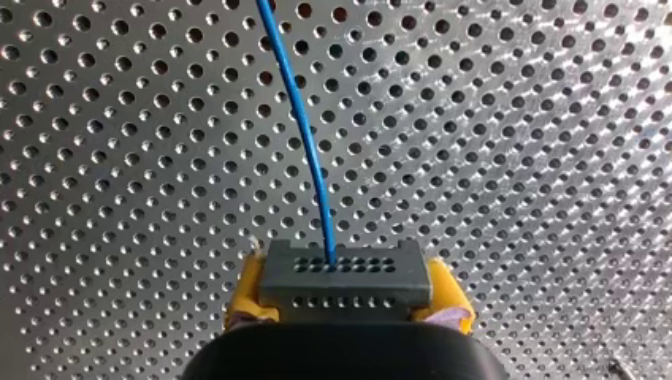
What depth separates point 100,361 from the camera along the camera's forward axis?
0.39m

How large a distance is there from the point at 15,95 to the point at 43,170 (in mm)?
49

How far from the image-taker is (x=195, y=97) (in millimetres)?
288

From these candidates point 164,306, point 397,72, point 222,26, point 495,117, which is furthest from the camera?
point 164,306

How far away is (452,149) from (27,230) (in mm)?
291

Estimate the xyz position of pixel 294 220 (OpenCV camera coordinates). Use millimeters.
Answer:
(-31, 12, 338)

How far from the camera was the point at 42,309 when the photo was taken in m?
0.36

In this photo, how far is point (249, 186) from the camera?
321 millimetres

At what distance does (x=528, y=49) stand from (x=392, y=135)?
3.79 inches

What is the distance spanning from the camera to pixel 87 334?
0.37m

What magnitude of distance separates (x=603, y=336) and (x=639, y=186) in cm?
15.3

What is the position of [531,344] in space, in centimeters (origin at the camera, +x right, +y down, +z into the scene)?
(17.0, 12.4, 42.1)

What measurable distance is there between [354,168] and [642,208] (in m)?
0.22

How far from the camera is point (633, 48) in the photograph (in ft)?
0.98

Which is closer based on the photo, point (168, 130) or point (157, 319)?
point (168, 130)

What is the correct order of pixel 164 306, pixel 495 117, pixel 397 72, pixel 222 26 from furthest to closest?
pixel 164 306 > pixel 495 117 > pixel 397 72 > pixel 222 26

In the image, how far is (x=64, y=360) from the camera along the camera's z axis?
38.5 cm

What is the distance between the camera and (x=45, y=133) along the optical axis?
0.960 feet

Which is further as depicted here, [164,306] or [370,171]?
[164,306]

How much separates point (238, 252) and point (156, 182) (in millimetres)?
76

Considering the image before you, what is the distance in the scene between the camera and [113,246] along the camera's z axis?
1.099 ft

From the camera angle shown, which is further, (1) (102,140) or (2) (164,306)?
(2) (164,306)

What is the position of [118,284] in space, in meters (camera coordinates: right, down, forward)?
(-0.163, 0.060, 0.354)
